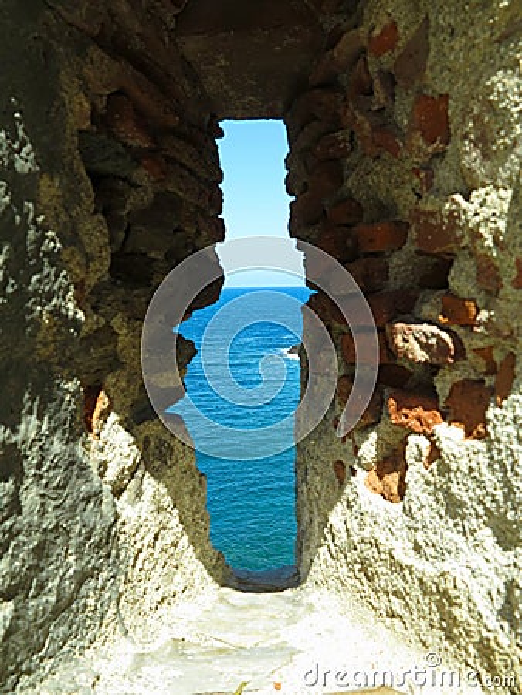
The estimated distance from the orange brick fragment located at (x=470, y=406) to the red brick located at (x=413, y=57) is 2 ft.
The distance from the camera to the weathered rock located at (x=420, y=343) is 5 ft.
